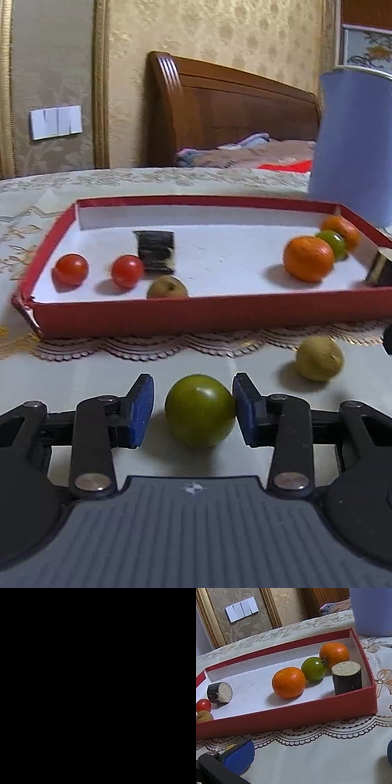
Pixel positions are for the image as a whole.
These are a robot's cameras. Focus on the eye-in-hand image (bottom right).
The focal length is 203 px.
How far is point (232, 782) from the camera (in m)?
0.064
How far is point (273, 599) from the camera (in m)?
1.071
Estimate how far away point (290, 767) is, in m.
0.174
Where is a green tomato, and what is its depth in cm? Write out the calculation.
Location: (313, 669)
Opposite edges: (301, 669), (327, 669)
Span in the image = 327 - 301 = 26 px
Actual span ~ 3.4 cm
Distance = focal length * actual span / span in the image = 203 * 3.4 / 26 = 26.5 cm
